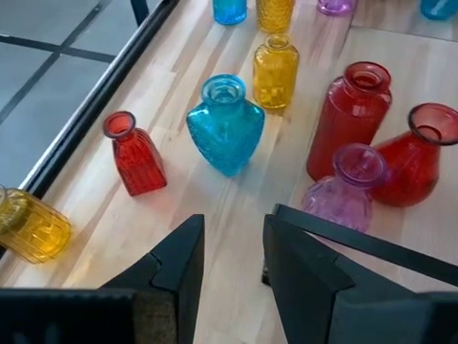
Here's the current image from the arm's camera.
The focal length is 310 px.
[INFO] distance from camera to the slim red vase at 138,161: 36.0 cm.
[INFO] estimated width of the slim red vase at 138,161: 4.7 cm.
